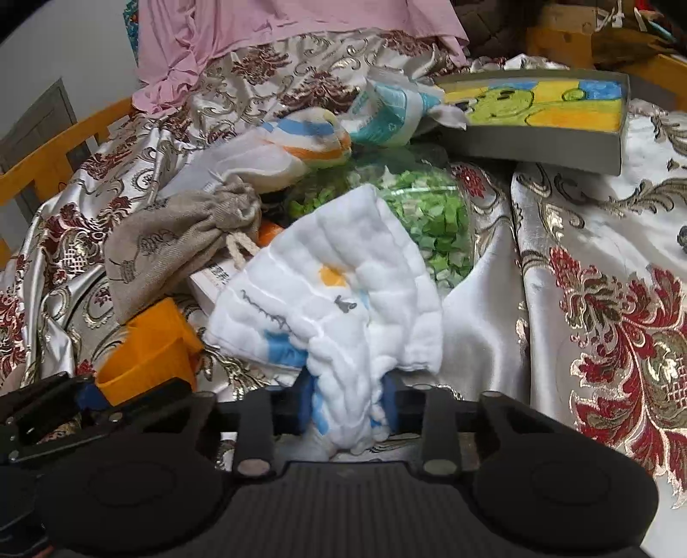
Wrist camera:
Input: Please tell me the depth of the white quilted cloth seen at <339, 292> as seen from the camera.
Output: 0.146 m.
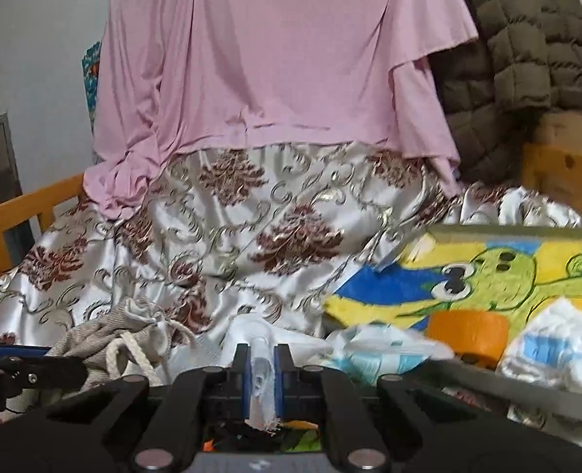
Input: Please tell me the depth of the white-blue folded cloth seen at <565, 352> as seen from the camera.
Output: 0.209 m.
